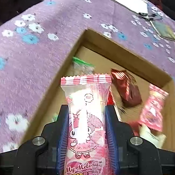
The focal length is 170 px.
In real life, the dark red packet seen at column 126, row 87 is about six centimetres long.
The range from the camera to the dark red packet seen at column 126, row 87 is twenty-five centimetres.
